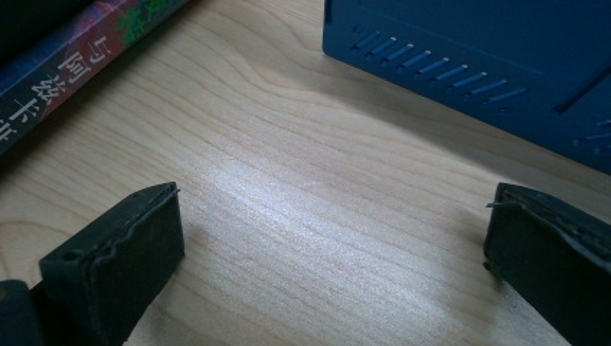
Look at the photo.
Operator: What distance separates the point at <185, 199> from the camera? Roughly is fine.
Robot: 4 in
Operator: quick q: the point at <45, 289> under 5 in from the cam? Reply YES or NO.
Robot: YES
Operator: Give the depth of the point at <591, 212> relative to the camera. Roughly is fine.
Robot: 4 in
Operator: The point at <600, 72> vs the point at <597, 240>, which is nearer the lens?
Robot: the point at <597, 240>
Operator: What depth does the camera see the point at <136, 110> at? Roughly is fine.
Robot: 5 in
